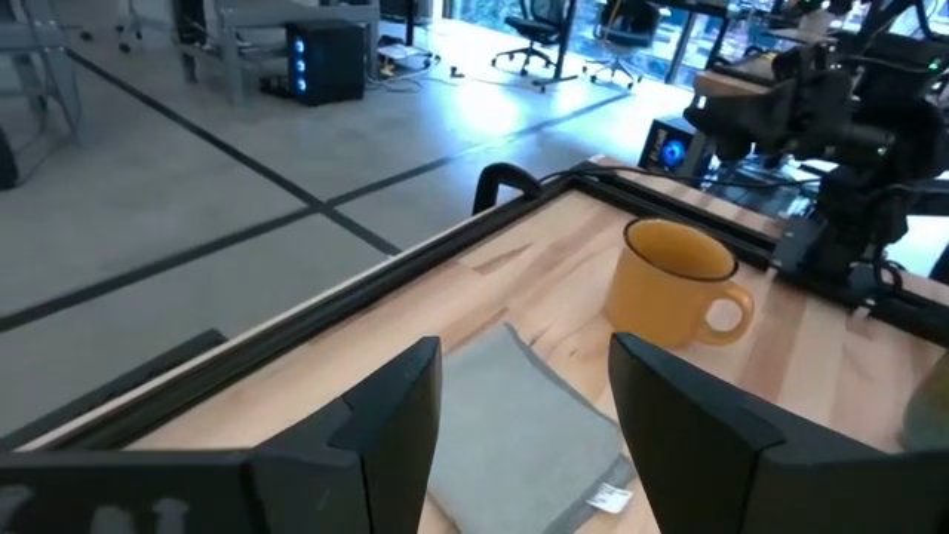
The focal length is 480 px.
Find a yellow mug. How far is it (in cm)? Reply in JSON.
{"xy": [679, 287], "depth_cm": 44.2}
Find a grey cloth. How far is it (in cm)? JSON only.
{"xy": [528, 451], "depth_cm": 35.6}
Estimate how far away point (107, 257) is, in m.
1.827
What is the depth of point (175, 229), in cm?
204.5
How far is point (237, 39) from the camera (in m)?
3.250
